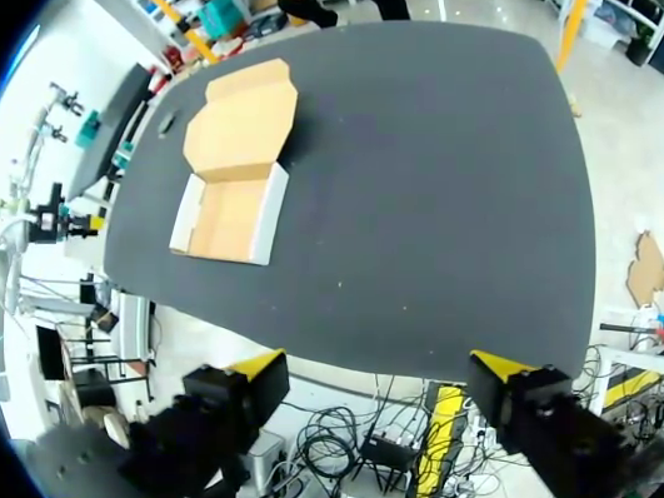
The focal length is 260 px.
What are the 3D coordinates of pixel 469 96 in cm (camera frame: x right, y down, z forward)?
(20.8, -24.8, 32.5)

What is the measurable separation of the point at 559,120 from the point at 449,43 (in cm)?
26.6

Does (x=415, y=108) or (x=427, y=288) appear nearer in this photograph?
(x=427, y=288)

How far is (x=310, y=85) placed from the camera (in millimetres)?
435

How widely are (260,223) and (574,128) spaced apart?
20.46 inches

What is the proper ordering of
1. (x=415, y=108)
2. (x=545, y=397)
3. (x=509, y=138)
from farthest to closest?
(x=415, y=108) → (x=509, y=138) → (x=545, y=397)

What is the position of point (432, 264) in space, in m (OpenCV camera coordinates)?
(0.118, 0.019, 0.295)

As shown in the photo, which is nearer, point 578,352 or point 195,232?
point 578,352

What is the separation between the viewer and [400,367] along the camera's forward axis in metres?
0.282

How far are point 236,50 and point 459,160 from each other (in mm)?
2631

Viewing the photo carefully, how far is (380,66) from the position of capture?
1.295 ft

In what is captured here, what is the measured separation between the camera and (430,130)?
0.333m

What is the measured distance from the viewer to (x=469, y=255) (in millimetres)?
281

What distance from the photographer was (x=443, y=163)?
31.6 centimetres

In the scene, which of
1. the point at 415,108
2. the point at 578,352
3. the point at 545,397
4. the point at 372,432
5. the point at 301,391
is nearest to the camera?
the point at 545,397

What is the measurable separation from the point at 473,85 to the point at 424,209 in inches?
9.90

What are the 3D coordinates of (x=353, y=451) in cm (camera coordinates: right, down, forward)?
(5.0, 81.4, 83.0)

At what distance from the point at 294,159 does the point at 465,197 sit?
26.2cm

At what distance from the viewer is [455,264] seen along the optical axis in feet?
0.935

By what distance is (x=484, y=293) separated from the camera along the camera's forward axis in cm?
26.6

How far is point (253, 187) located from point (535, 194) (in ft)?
1.392

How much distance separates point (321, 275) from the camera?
33.9 cm

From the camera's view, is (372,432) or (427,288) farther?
(372,432)
